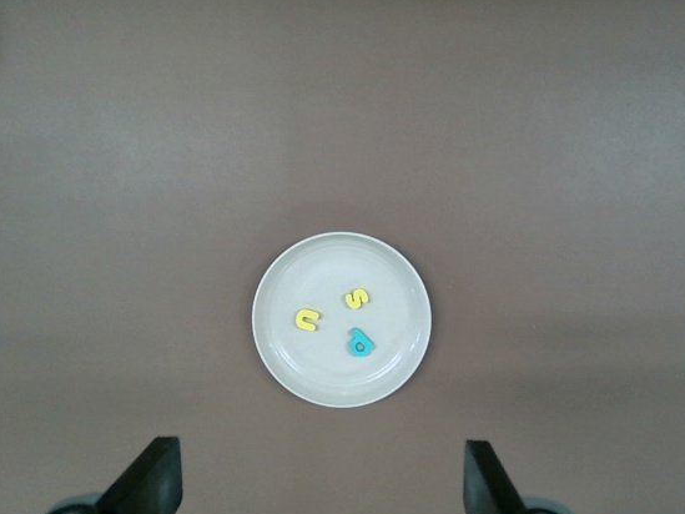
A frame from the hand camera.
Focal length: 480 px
viewer distance to the point at (x=474, y=338):
54.8 centimeters
the point at (x=157, y=58) to the point at (x=135, y=416) dist:
41.5 centimeters
camera-to-point at (x=514, y=159) distance:
53.0 centimeters
straight-line distance the point at (x=474, y=338) to the point at (x=120, y=439):
44.2 centimeters
camera range to the point at (x=120, y=439):
58.4 centimeters
the point at (x=157, y=58) distance from lens:
54.4 centimeters
3D distance between the point at (x=514, y=159) and the point at (x=403, y=467):
38.0 centimeters
depth at the point at (x=389, y=310):
54.6 centimeters
